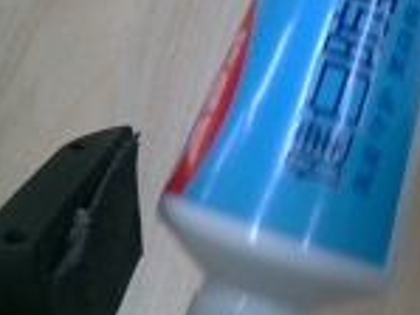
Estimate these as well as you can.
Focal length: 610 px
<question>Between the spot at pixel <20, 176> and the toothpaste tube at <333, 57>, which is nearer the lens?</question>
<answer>toothpaste tube at <333, 57></answer>
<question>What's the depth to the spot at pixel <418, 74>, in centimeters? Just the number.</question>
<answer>8.1</answer>
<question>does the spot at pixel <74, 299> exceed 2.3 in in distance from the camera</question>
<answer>yes</answer>
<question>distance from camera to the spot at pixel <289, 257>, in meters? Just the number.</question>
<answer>0.077</answer>
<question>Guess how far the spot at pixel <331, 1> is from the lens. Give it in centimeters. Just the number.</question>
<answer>8.0</answer>
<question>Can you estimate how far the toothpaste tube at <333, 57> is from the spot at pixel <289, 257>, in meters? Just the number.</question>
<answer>0.027</answer>
